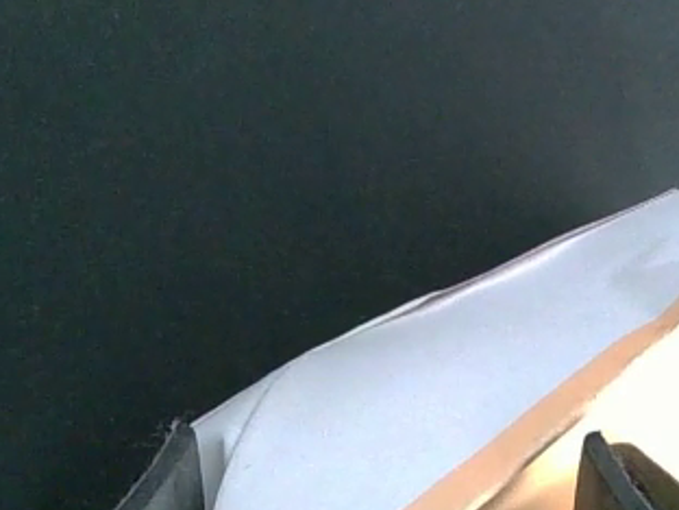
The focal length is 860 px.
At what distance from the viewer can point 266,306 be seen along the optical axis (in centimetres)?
17.6

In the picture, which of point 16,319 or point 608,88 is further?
point 608,88

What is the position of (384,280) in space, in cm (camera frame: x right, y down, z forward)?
(1.0, 0.5, 19.4)

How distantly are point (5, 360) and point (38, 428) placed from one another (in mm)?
13

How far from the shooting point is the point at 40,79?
0.145m

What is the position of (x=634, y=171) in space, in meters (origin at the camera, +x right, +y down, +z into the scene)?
(0.088, -0.025, 0.249)

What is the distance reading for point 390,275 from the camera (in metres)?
0.196

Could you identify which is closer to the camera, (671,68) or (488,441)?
(488,441)

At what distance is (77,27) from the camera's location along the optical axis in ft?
0.485

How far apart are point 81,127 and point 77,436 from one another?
0.178ft

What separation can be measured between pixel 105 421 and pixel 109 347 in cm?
1.3

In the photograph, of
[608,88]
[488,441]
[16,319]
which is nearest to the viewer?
[488,441]

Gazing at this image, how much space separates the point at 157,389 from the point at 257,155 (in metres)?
0.049

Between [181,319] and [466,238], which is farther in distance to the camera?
[466,238]

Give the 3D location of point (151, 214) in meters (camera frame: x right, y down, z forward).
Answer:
(-0.035, -0.008, 0.160)

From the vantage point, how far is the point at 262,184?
0.173 meters

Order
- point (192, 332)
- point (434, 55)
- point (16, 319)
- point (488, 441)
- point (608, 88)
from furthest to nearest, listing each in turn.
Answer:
point (608, 88)
point (434, 55)
point (192, 332)
point (16, 319)
point (488, 441)

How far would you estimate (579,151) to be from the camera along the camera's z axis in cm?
23.3

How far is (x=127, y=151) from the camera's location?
0.156 metres

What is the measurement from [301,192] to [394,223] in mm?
27

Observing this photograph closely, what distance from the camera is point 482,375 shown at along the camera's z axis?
0.099 meters

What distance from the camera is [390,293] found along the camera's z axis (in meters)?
0.196
